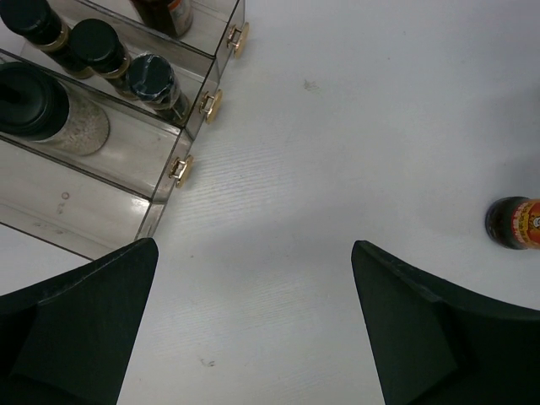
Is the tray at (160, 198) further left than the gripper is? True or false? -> true
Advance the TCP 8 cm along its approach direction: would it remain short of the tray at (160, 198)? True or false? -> true
